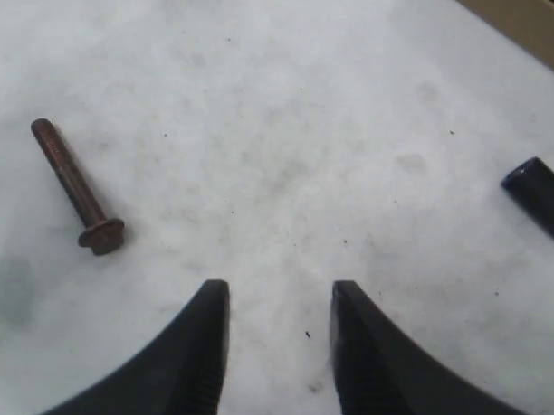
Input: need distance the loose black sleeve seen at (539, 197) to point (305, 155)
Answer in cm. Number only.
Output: 9.5
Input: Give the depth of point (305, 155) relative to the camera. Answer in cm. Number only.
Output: 20.1
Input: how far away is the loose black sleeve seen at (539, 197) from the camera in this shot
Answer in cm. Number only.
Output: 17.4
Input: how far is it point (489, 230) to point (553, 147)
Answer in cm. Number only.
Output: 4.4
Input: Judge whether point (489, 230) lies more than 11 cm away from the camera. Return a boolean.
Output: True
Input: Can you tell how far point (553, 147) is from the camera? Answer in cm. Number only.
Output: 18.7
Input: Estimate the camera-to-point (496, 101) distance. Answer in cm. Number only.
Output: 19.2
